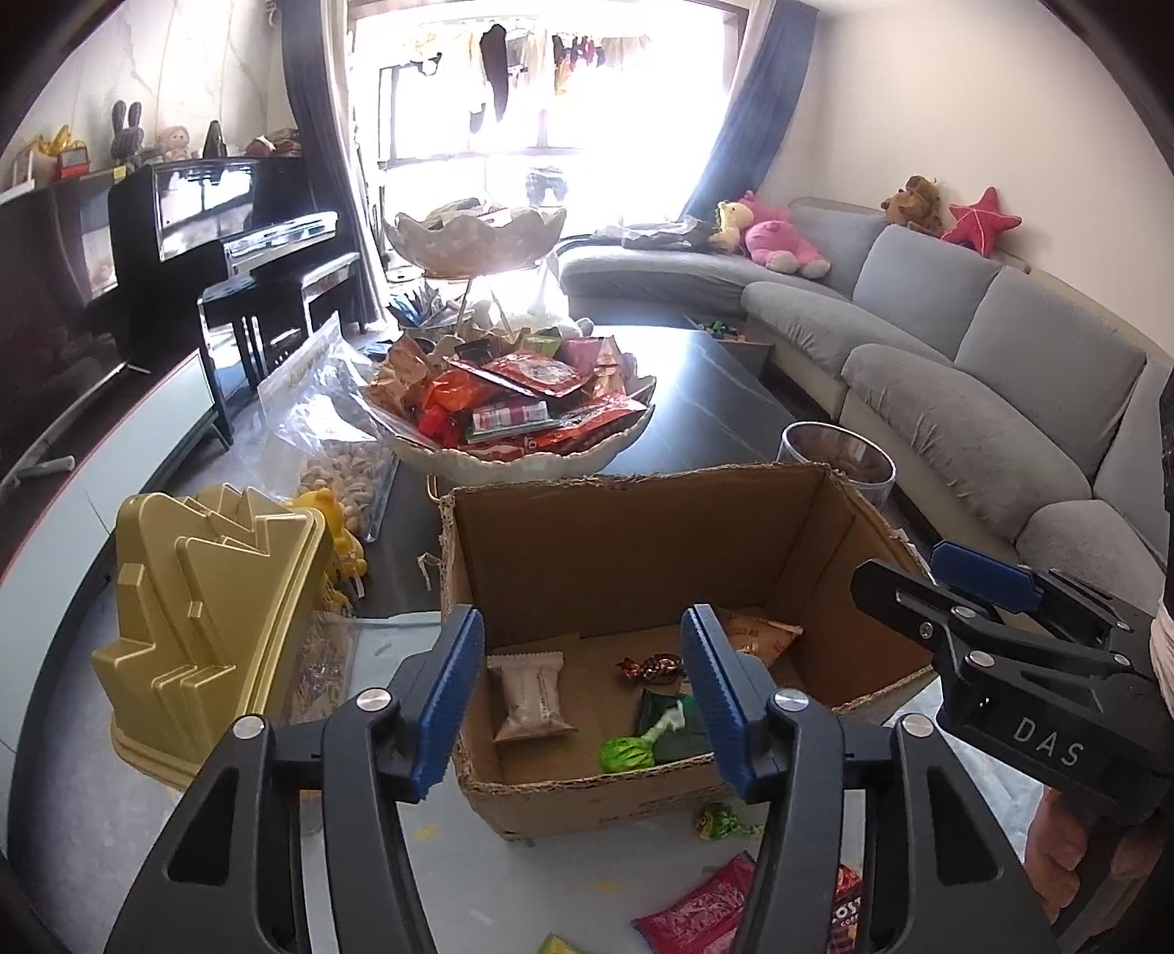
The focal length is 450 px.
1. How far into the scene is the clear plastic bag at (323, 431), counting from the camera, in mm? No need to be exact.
369
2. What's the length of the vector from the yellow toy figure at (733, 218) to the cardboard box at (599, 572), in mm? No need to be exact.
2430
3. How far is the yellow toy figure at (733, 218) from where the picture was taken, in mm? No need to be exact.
1972
